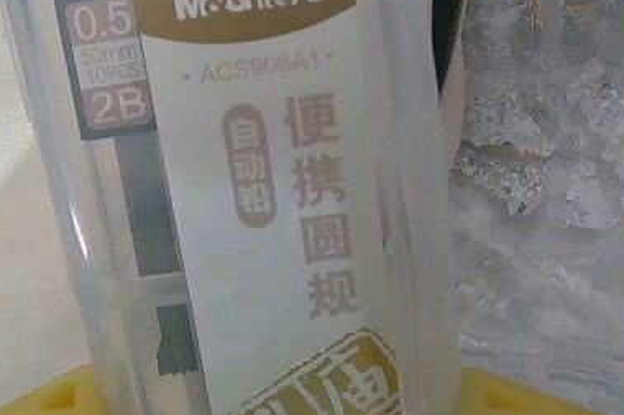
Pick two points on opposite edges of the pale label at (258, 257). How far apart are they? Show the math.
Real size: about 2.2 cm
Opposite edges: (185, 270), (381, 236)
Size in pixels = sqrt((381 - 185)^2 + (270 - 236)^2) = 199 px
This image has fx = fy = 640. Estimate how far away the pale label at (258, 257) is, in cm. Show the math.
Distance = focal length * real size / size in pixels = 640 * 2.2 / 199 = 7.1 cm
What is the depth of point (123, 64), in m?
0.068
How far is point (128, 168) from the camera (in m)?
0.071
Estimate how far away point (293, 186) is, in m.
0.070
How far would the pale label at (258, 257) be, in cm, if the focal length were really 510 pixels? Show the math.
Distance = focal length * real size / size in pixels = 510 * 2.2 / 199 = 5.6 cm
